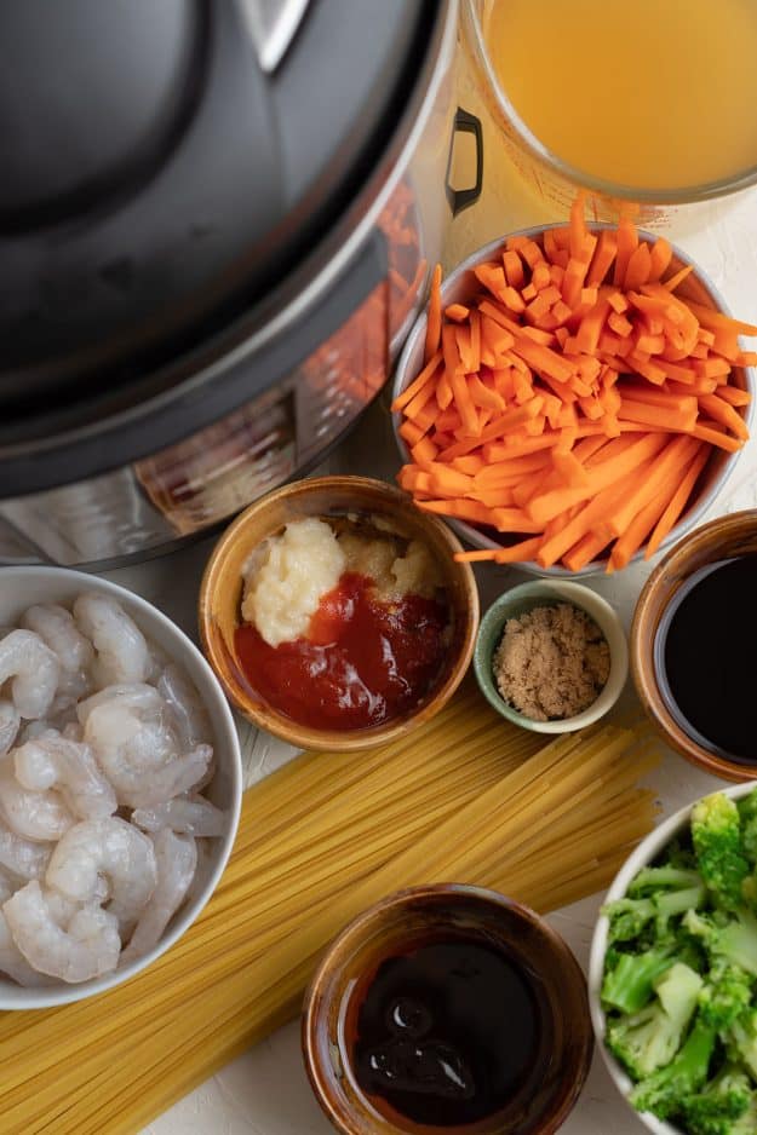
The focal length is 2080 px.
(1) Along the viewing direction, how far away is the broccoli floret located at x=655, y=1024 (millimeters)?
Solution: ~665 mm
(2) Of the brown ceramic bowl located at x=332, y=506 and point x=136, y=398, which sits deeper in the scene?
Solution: The brown ceramic bowl located at x=332, y=506
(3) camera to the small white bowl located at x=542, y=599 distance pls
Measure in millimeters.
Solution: ~735 mm
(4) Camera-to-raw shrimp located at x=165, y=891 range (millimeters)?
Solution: ~694 mm
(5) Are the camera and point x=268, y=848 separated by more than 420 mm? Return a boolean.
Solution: True
